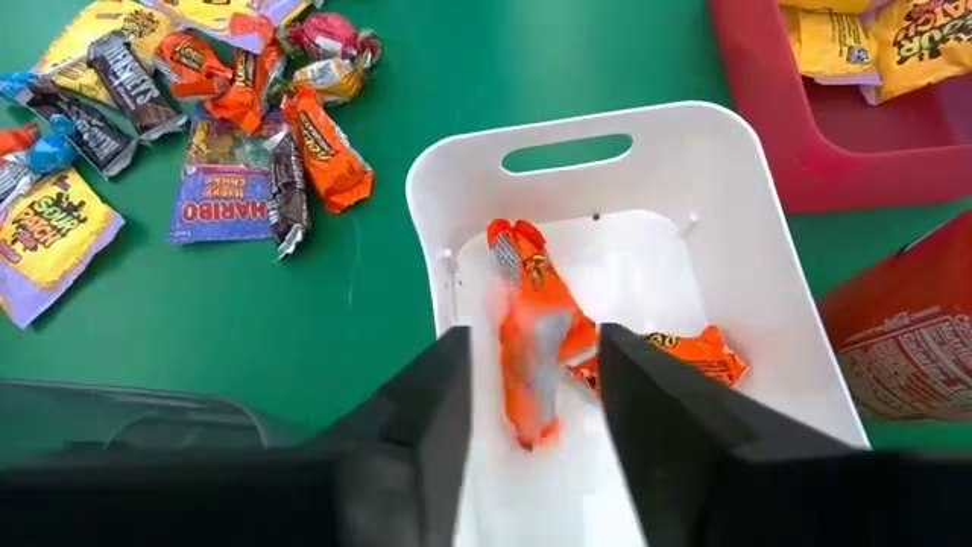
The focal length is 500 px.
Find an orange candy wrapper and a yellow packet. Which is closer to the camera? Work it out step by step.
Orange candy wrapper: at (342, 175), depth ~ 27.1 cm
Yellow packet: at (146, 25), depth ~ 33.8 cm
Compare the depths: 27.1 < 33.8
Closer: orange candy wrapper
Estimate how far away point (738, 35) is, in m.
0.27
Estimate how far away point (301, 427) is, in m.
0.25
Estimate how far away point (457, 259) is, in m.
0.26
